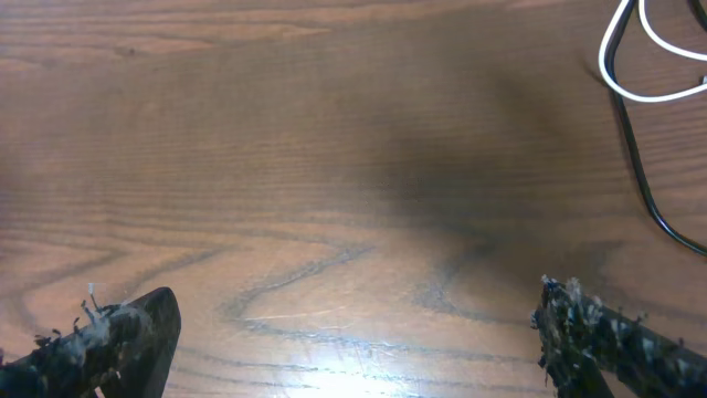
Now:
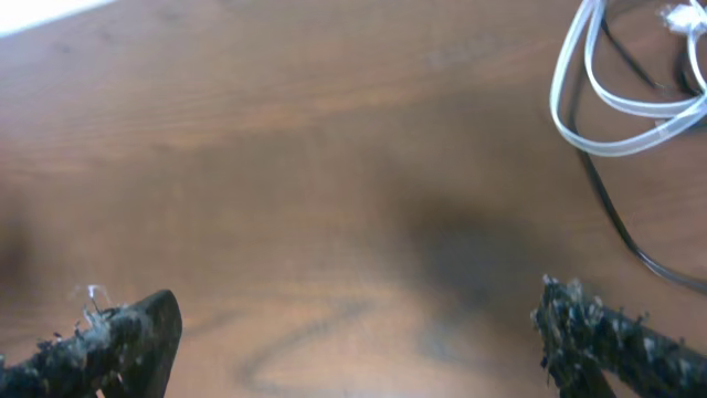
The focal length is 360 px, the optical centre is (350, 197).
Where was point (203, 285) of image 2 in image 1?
[185, 217]
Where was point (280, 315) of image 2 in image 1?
[271, 253]
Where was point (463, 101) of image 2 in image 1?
[488, 25]
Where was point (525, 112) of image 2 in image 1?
[557, 45]
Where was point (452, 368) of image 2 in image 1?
[451, 317]
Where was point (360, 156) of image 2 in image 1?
[365, 82]
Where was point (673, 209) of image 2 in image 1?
[700, 169]
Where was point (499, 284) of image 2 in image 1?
[508, 236]
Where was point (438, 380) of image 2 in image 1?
[435, 327]
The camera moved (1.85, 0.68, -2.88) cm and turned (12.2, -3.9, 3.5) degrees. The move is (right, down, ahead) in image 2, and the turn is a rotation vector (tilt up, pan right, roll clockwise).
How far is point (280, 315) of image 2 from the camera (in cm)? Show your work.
Same point in image 1: (271, 253)
Lens distortion: small
Without the rotation = (271, 253) rotated by (-12.2, 3.9, -3.5) degrees = (299, 339)
Disparity in y = 339 − 315 = 24 px
Pixels from centre = 339 − 197 = 142 px
Depth = (focal length × move down − pixels from centre × move ahead) / disparity = (360 × 0.68 − 142 × (-2.88)) / 24 = (244.8 − (-408.96)) / 24 = 653.76 / 24 = 27.2 cm
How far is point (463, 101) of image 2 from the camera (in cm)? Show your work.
Same point in image 1: (488, 25)
Lens distortion: small
Without the rotation = (488, 25) rotated by (-12.2, 3.9, -3.5) degrees = (497, 100)
Disparity in x = 497 − 463 = 34 px
Pixels from centre = 497 − 350 = 147 px
Depth = (focal length × move right − pixels from centre × move ahead) / disparity = (360 × 1.85 − 147 × (-2.88)) / 34 = (666 − (-423.36)) / 34 = 1089.36 / 34 = 32.0 cm
